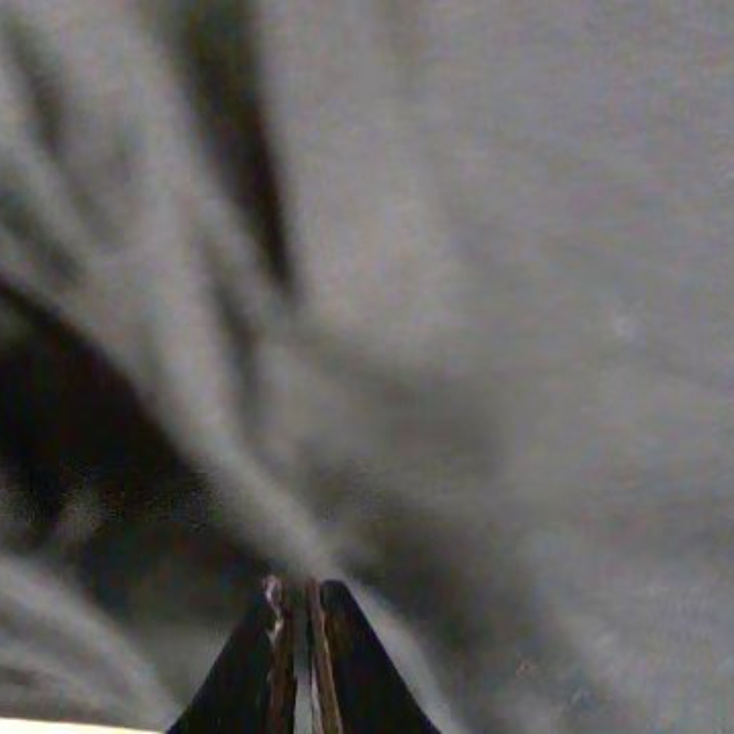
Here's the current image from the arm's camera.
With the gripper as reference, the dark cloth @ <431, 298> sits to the right.
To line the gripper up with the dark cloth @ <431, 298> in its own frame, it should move 21 mm right and 31 mm up.
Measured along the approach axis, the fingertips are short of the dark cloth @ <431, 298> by 44 mm.
